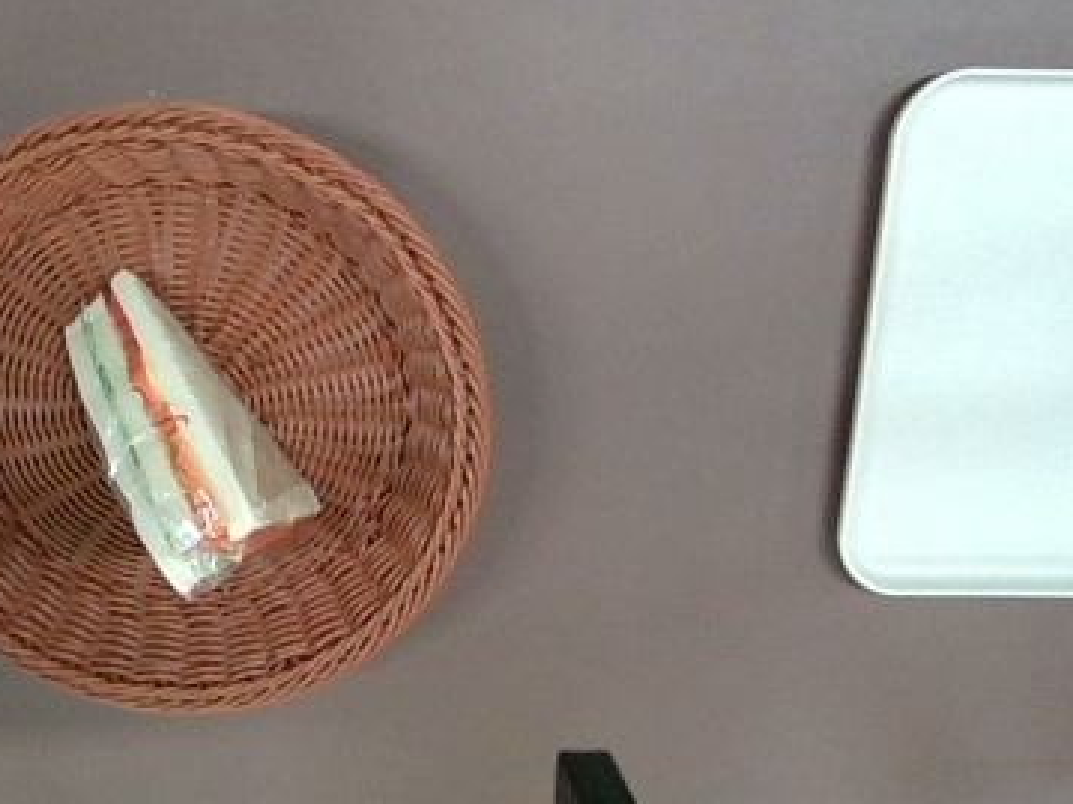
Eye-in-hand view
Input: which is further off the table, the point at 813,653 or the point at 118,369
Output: The point at 118,369.
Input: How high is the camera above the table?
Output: 55.7 cm.
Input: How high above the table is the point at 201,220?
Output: 1.5 cm.
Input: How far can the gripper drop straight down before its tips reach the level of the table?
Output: 41.5 cm.
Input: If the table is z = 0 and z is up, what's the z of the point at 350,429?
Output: 1.6 cm.
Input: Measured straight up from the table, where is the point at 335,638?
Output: 5.0 cm.
